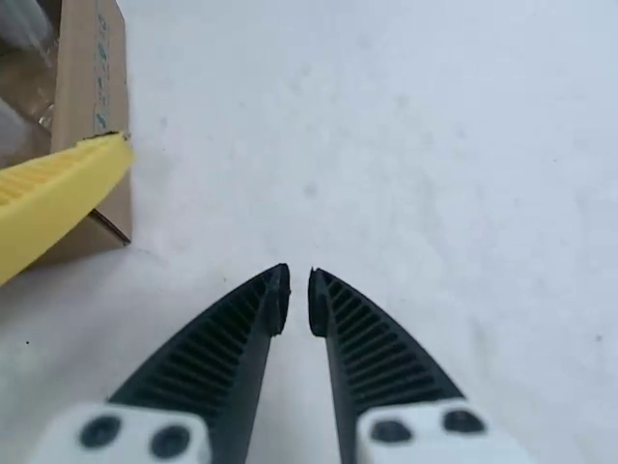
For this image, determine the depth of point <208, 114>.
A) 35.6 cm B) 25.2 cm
B)
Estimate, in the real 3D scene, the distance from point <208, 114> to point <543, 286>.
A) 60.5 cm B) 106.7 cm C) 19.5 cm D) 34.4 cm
C)
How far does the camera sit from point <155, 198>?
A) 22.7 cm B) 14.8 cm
A)
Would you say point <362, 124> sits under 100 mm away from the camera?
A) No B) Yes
A)
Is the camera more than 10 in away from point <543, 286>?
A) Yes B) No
B)
